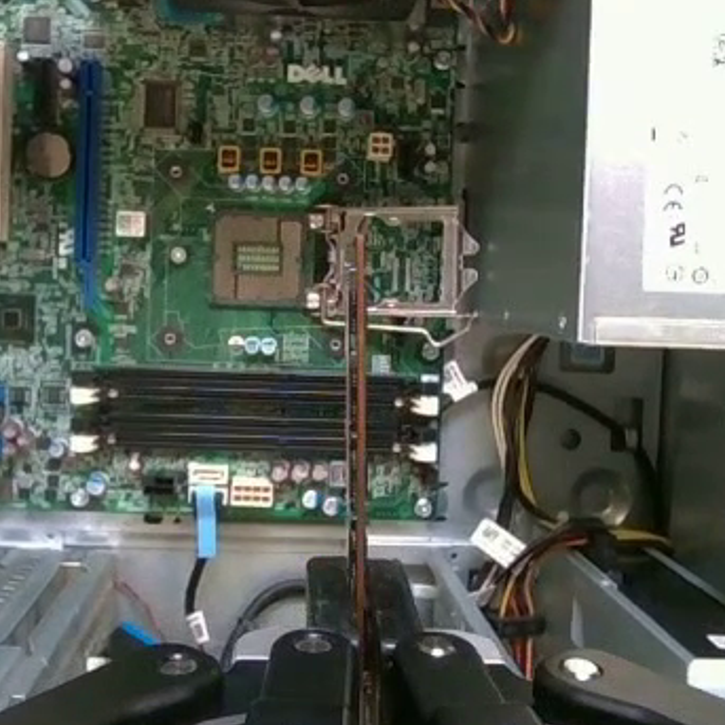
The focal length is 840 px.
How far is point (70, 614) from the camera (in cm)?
32.0
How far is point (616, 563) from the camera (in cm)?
32.5
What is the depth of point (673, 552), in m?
0.367
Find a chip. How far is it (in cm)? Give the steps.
Position in the image: (256, 248)
Edge pixels: (257, 306), (260, 215)
Apparent span = √((260 − 257)² + (306 − 215)²) = 91 px
Actual span ≈ 4.1 cm
Distance from the camera = focal length × actual span / apparent span = 840 × 4.1 / 91 = 37.8 cm
